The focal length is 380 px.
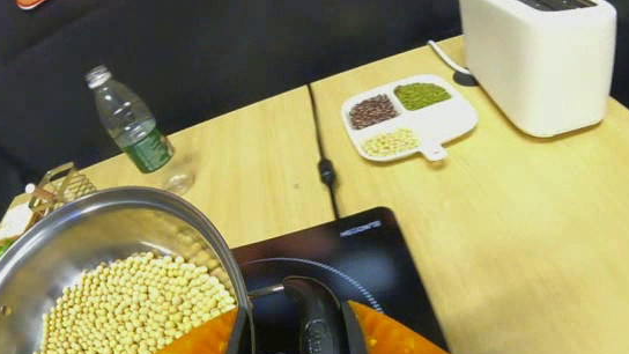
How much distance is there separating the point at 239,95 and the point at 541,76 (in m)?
0.53

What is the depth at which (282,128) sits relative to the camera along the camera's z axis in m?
0.54

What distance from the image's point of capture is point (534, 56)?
28.0 cm

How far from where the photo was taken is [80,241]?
0.832 ft

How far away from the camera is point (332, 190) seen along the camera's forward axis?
0.41 meters

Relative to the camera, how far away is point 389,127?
1.444 ft

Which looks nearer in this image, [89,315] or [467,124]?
[89,315]

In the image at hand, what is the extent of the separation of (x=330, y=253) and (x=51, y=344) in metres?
0.26

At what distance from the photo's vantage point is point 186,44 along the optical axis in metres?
0.59

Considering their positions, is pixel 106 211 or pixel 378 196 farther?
pixel 378 196

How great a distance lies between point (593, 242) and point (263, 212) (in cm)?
34.8

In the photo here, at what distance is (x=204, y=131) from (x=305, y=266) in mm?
413

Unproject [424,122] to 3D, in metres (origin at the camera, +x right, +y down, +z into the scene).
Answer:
(0.134, -0.073, 0.426)

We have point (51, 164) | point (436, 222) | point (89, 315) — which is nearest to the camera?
point (89, 315)

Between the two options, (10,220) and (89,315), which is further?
(10,220)

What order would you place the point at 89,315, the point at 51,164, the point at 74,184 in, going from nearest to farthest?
the point at 89,315 → the point at 74,184 → the point at 51,164

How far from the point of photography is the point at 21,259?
232 millimetres

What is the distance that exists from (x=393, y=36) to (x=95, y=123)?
63.0 centimetres

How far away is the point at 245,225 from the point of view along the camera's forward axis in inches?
16.35

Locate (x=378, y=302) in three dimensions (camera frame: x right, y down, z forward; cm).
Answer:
(4.9, 10.6, 25.9)

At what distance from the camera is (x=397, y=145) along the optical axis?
0.41 metres

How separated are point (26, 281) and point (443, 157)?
0.42 meters

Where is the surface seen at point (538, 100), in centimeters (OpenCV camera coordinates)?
(22.5, -8.1, 31.3)
